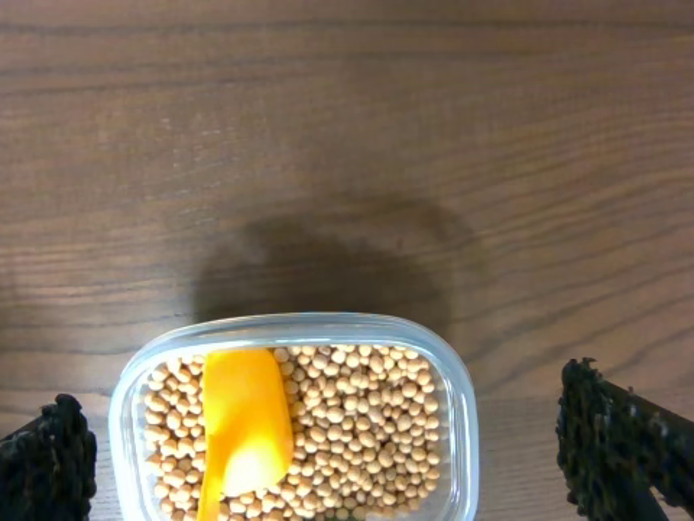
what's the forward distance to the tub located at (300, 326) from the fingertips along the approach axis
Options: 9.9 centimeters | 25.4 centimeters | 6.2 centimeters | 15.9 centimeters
9.9 centimeters
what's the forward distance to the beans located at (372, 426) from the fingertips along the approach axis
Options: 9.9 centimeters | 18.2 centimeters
9.9 centimeters
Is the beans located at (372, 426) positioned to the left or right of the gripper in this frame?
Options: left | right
right
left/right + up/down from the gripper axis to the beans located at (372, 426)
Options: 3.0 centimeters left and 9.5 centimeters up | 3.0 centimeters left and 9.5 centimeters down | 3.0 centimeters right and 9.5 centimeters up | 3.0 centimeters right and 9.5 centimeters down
3.0 centimeters right and 9.5 centimeters down
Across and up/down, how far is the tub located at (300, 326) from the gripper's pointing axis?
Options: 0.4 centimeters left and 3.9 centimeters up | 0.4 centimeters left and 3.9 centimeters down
0.4 centimeters left and 3.9 centimeters down
